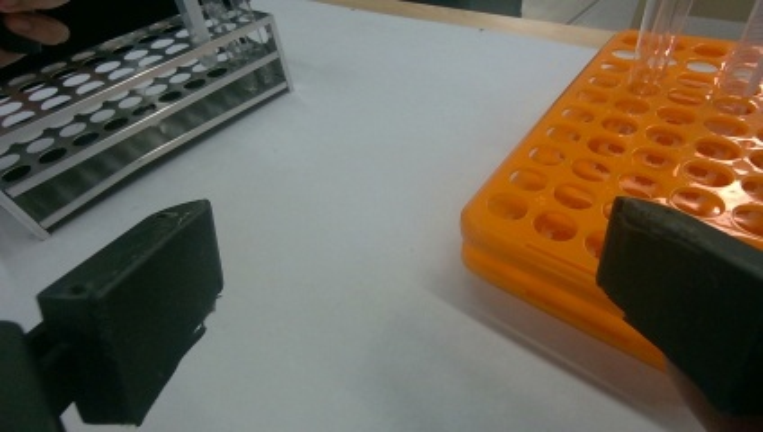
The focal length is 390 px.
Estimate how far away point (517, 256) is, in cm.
16.8
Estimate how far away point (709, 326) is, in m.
0.065
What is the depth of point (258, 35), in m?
0.358
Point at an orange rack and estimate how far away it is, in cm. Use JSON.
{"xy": [661, 144], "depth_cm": 20.9}
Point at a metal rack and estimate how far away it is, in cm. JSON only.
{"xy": [85, 103], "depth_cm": 26.4}
